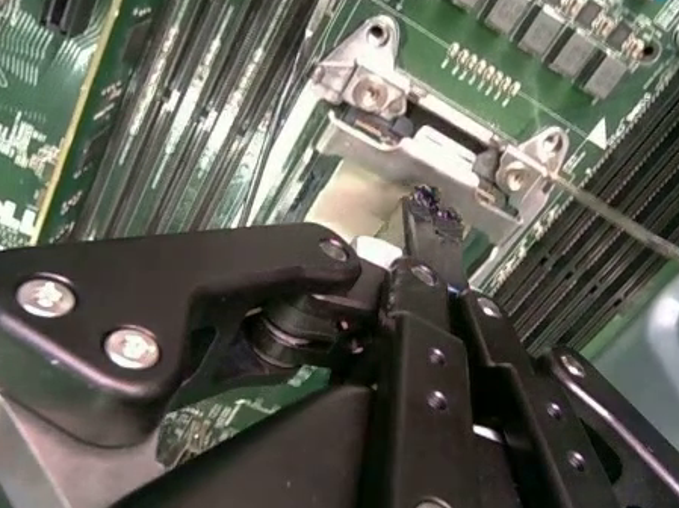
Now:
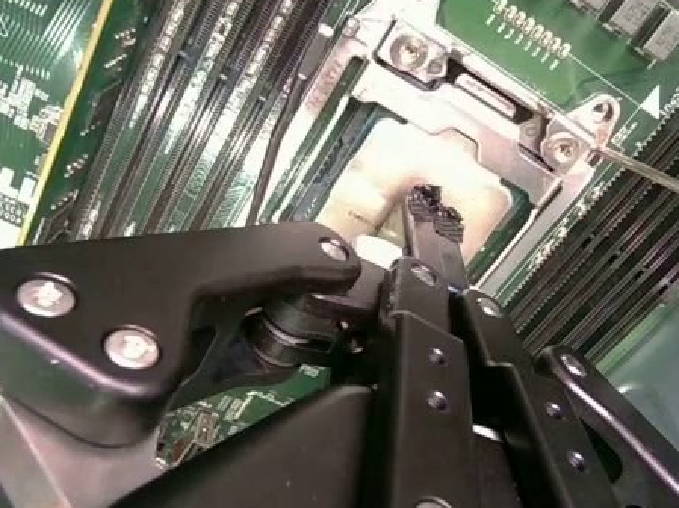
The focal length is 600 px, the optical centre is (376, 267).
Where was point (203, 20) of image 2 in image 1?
[183, 69]
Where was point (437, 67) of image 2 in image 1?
[398, 107]
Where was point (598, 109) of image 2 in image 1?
[549, 140]
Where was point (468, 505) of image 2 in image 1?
on the gripper
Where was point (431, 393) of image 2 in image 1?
on the gripper
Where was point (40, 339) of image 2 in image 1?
on the gripper
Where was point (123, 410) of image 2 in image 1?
on the gripper
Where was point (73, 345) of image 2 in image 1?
on the gripper
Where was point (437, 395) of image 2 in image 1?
on the gripper
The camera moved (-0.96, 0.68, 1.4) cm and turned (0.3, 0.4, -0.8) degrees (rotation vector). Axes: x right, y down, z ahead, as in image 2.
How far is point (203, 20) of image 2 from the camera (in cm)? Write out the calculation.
Same point in image 1: (183, 69)
Lens distortion: small
With the camera's turn undone = (183, 69) rotated by (-0.3, -0.4, 0.8) degrees = (181, 69)
Parallax in y = 69 − 20 = 49 px
Pixels from centre = 69 − 267 = -198 px
Depth = (focal length × move down − pixels from centre × move ahead) ÷ parallax = (600 × 0.68 − (-198) × 1.4) ÷ 49 = (408 − (-277.2)) ÷ 49 = 685.2 ÷ 49 = 14.0 cm
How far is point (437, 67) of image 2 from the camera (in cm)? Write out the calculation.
Same point in image 1: (398, 107)
Lens distortion: small
With the camera's turn undone = (398, 107) rotated by (-0.3, -0.4, 0.8) degrees = (396, 111)
Parallax in y = 111 − 67 = 44 px
Pixels from centre = 111 − 267 = -156 px
Depth = (focal length × move down − pixels from centre × move ahead) ÷ parallax = (600 × 0.68 − (-156) × 1.4) ÷ 44 = (408 − (-218.4)) ÷ 44 = 626.4 ÷ 44 = 14.2 cm
